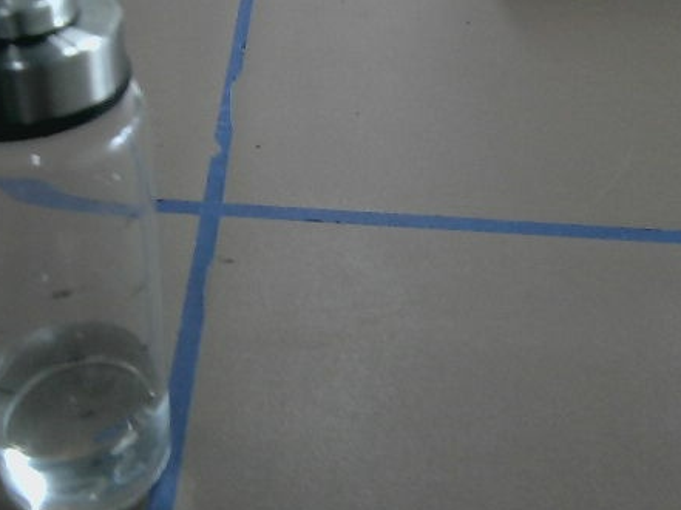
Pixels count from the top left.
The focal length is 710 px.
> Please determine how far apart the surface at (428, 476) and the surface at (409, 124) are. Measure in cm. A rough figure will do.
24 cm
> How far off is the surface at (638, 377) from whoever took this picture? Measure in cm. A rough figure will do.
32 cm
> Find which of the surface at (409, 124) and the surface at (345, 472) lies farther from the camera.
The surface at (409, 124)
> Camera-to-surface at (433, 353) range? Measure in cm. A rough figure will do.
31 cm
> Between the surface at (655, 501) and the surface at (660, 336), what's closest to the camera?
The surface at (655, 501)
> How far would I have to move to get from the surface at (433, 353) to the surface at (660, 336) in a straight line? Measure in cm. A rough figure will do.
11 cm
> I want to know how far the surface at (428, 476) is from the camera. Measure in cm. A rough figure will do.
27 cm
